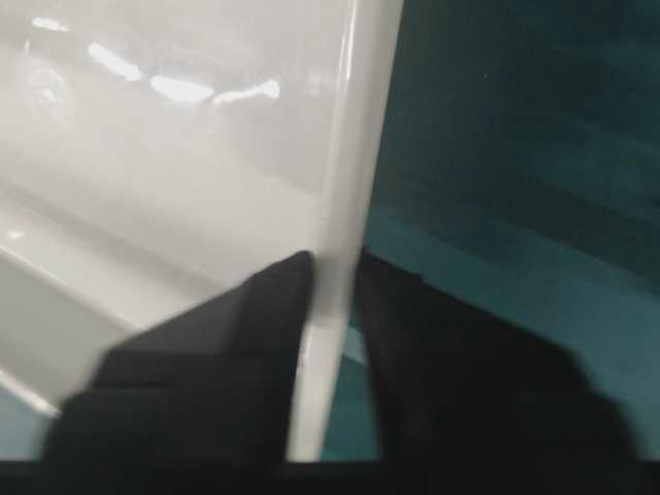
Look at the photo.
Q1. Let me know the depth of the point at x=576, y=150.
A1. 5.9 in

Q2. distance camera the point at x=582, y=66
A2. 5.6 in

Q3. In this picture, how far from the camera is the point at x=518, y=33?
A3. 5.7 in

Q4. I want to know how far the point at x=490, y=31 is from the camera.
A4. 5.8 in

